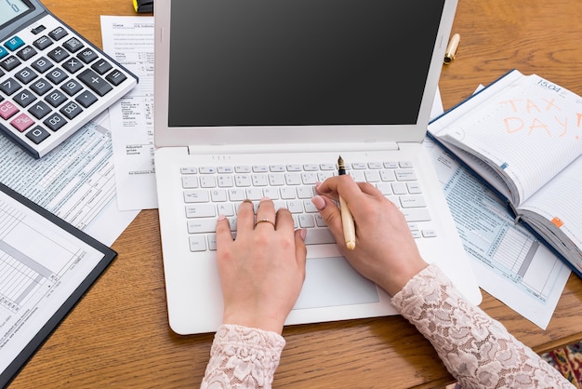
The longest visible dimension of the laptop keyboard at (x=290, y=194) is 0.27 metres.
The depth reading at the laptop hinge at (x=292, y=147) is 1.03 metres.
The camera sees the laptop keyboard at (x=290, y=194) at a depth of 0.99 metres.
